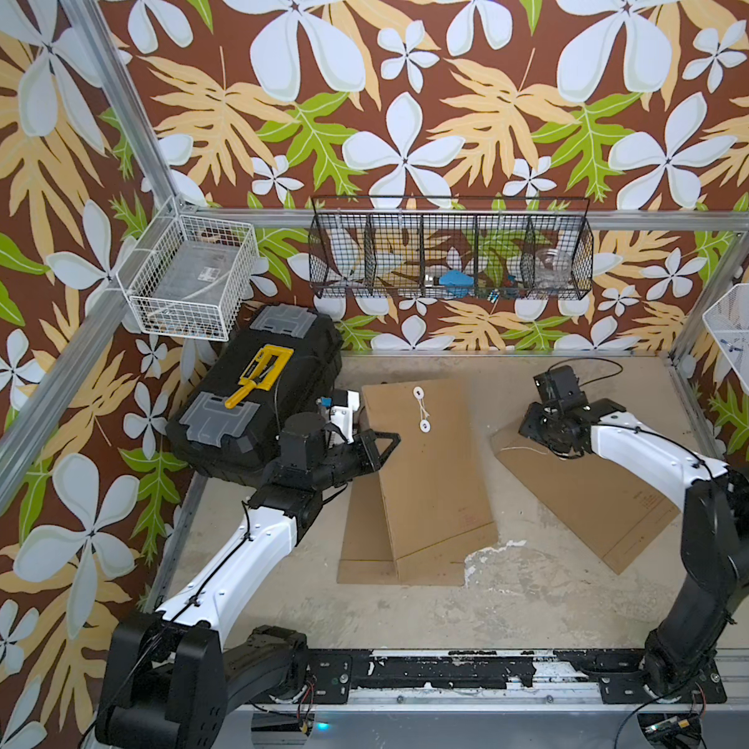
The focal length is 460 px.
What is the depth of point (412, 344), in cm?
126.0
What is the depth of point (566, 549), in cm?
90.1
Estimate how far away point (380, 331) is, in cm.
122.0
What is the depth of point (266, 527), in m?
0.557
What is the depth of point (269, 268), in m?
1.066
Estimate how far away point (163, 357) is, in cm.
92.7
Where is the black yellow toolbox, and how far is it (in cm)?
(248, 423), 86.6 cm
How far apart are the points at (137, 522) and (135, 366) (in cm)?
28.8
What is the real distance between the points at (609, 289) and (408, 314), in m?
0.500
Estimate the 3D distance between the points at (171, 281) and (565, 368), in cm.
73.1
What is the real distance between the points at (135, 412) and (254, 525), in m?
0.441
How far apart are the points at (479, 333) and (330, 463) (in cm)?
65.3
